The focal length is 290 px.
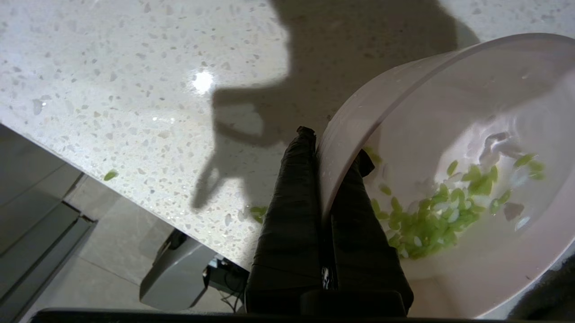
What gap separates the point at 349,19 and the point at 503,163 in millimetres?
106

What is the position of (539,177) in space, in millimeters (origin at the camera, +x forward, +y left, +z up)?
(133, -116, -5)

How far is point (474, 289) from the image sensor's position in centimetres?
14.2

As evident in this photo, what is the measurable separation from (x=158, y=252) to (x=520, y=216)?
119.5 cm

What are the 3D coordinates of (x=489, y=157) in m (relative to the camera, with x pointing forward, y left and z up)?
(0.139, -0.097, 0.004)

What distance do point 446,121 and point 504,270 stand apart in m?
0.078

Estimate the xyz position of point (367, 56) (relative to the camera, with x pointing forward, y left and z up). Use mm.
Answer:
(168, -46, 63)

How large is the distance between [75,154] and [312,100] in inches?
5.36

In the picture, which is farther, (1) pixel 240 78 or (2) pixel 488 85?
(1) pixel 240 78

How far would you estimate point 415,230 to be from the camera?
0.482 feet

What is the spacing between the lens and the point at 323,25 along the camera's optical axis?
0.157 m

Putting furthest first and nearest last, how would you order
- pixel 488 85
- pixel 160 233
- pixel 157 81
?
pixel 160 233, pixel 157 81, pixel 488 85

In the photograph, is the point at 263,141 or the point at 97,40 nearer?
the point at 97,40

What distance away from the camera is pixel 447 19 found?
168mm

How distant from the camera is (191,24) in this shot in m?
0.144

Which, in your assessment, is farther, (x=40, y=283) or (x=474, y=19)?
(x=40, y=283)

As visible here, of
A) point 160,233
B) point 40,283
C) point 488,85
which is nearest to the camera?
point 488,85

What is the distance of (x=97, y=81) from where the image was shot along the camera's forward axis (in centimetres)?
14.7

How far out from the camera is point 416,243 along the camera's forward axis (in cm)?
14.6

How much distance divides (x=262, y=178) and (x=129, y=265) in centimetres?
122.4

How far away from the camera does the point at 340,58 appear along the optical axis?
6.51 inches

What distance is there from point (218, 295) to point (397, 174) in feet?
3.484

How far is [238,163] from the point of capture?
0.181m
